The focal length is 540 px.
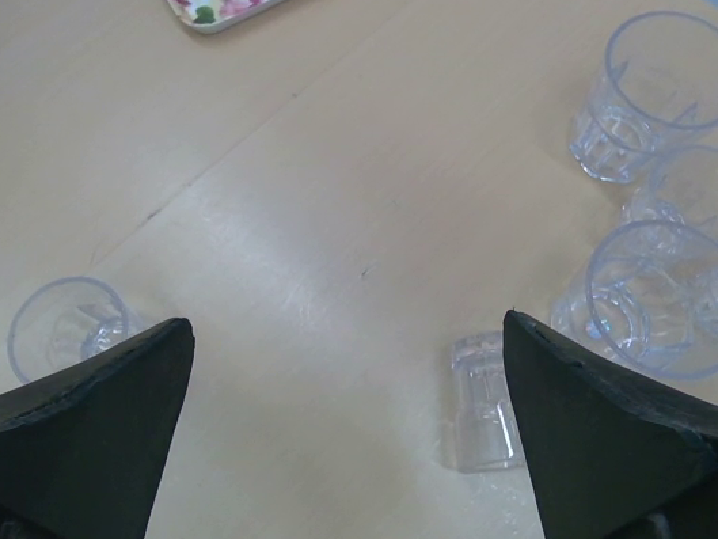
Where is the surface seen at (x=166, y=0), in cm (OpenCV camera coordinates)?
(-16.0, -22.3, 43.9)

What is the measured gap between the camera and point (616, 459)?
0.270ft

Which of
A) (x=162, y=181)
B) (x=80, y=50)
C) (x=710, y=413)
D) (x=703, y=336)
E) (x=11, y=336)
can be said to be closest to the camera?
(x=710, y=413)

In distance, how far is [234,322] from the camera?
35.9cm

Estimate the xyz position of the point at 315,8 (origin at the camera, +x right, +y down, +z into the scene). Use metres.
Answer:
(-0.036, -0.214, 0.434)

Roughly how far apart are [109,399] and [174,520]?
0.265 metres

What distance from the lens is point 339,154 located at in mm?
395

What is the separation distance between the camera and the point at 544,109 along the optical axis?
1.324 feet

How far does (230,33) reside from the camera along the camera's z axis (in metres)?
0.428

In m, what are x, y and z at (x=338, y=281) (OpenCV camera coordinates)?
(-0.014, 0.008, 0.366)

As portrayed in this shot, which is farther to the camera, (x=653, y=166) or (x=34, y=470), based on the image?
(x=653, y=166)

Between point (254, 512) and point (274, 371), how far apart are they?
3.33 inches

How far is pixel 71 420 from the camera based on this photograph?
0.291 feet

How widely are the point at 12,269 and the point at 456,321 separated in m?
0.308

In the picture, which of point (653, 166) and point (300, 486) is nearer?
point (300, 486)

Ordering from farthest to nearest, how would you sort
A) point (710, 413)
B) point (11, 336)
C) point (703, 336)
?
point (703, 336) → point (11, 336) → point (710, 413)

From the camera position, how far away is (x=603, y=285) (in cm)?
36.2

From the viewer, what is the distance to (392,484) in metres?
0.328

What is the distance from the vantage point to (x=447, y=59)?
16.45 inches

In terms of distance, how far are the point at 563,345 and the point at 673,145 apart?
0.307 m

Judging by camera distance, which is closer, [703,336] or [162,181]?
[703,336]

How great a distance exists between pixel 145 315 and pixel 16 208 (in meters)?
0.131

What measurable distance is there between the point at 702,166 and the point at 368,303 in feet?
0.862
